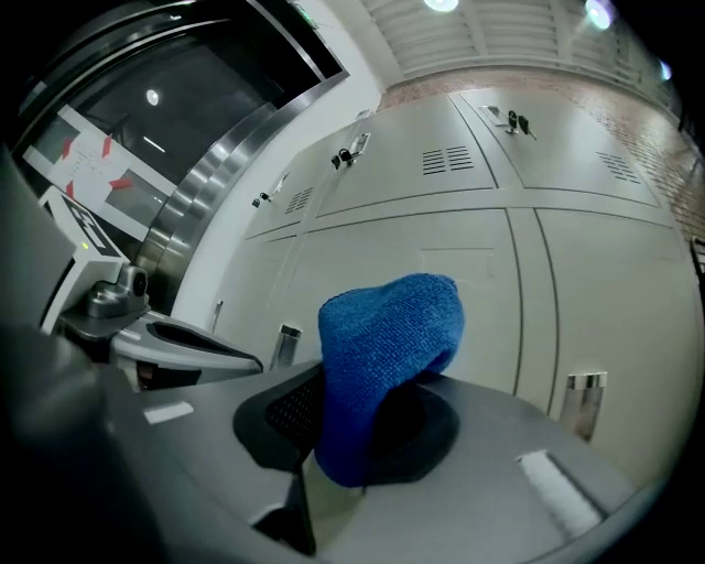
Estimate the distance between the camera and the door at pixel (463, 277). 4.8 inches
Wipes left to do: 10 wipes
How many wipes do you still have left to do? I have 10 wipes left to do.
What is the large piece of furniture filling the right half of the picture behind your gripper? It is a metal cabinet with several doors.
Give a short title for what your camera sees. Gripper holding a cloth by metal cabinets
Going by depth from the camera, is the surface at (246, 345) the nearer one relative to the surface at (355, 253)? no
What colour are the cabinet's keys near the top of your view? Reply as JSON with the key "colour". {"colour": "black"}
